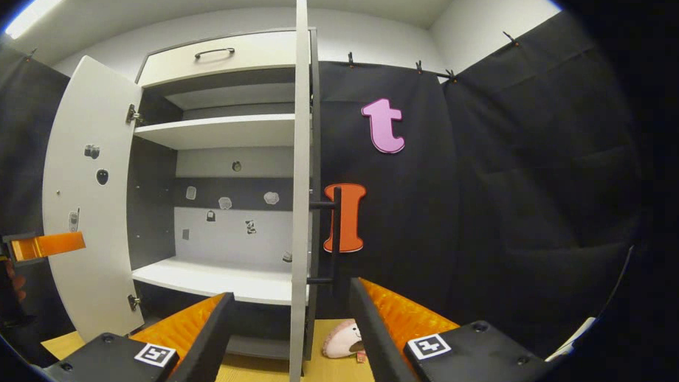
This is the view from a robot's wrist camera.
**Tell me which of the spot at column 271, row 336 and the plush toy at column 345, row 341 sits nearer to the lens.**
spot at column 271, row 336

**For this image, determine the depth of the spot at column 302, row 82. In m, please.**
0.237

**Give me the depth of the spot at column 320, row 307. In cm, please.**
97.2

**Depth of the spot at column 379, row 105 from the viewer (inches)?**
42.3

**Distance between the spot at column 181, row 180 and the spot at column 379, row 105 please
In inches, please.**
37.7

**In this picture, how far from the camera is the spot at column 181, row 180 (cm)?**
73.2

